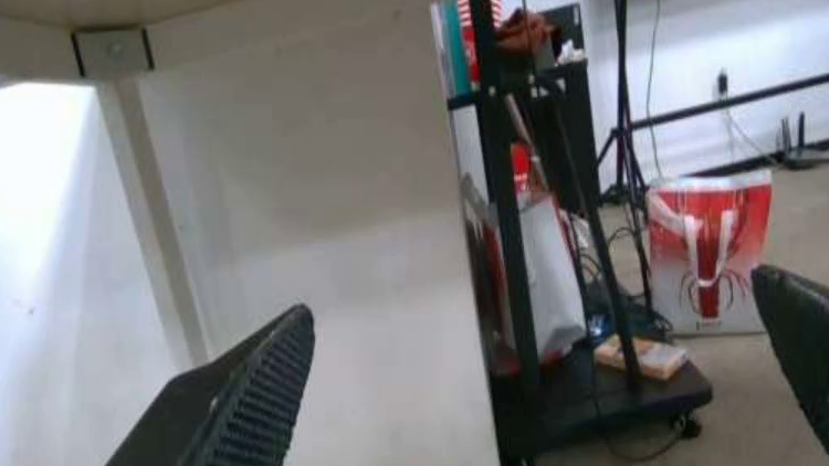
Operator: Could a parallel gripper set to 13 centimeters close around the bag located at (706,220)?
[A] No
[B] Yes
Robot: [A]
